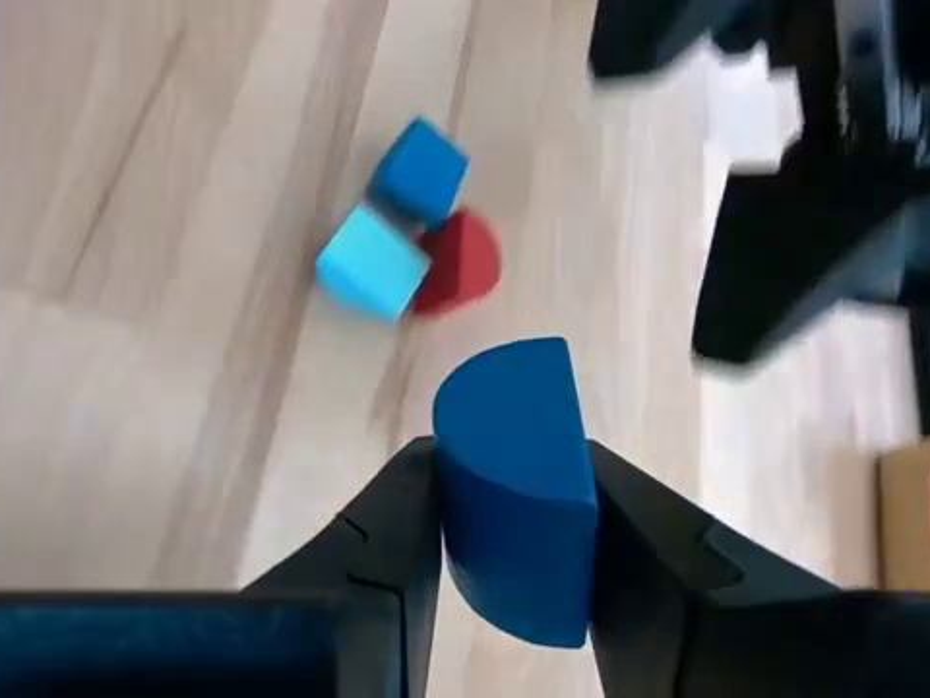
Is the red block at (x=464, y=274) a place that the blue half-cylinder block at (x=506, y=413) reaches by moving closer to the camera or farther from the camera?

Farther

Take the blue half-cylinder block at (x=506, y=413) as the reference point: in the frame, is the red block at (x=464, y=274) up or down from it?

Up

